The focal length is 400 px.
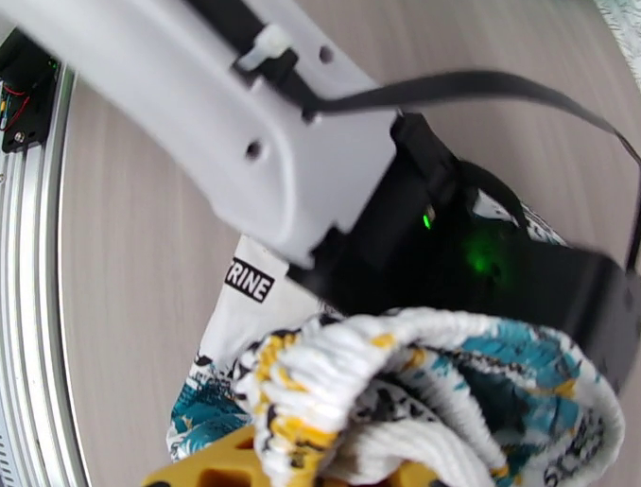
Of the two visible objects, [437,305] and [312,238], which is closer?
[312,238]

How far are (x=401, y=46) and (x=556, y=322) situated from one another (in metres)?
0.328

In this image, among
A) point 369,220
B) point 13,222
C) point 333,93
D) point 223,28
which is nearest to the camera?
point 223,28

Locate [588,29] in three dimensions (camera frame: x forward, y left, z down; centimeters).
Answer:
(36.6, -36.2, -28.2)

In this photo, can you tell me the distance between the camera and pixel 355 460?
0.203 feet

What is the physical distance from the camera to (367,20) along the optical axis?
353 mm

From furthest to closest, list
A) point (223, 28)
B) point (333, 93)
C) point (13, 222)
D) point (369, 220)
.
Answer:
point (13, 222) → point (369, 220) → point (333, 93) → point (223, 28)

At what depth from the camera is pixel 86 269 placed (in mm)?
311

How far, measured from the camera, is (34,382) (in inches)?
11.44

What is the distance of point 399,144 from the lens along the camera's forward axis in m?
0.140

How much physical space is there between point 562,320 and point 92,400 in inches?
14.06

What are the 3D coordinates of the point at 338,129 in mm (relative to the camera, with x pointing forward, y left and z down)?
(120, -6, -35)

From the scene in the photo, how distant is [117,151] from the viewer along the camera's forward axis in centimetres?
32.9

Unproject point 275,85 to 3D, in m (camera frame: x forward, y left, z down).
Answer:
(0.102, 0.012, -0.043)

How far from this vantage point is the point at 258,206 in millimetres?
115

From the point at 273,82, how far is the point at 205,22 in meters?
0.026

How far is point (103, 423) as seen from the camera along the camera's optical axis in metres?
0.288

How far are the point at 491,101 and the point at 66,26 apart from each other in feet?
1.196

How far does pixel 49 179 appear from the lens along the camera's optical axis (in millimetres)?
326

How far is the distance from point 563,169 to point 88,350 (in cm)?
47.6

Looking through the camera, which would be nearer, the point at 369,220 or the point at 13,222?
the point at 369,220

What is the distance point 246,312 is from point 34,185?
0.264 metres
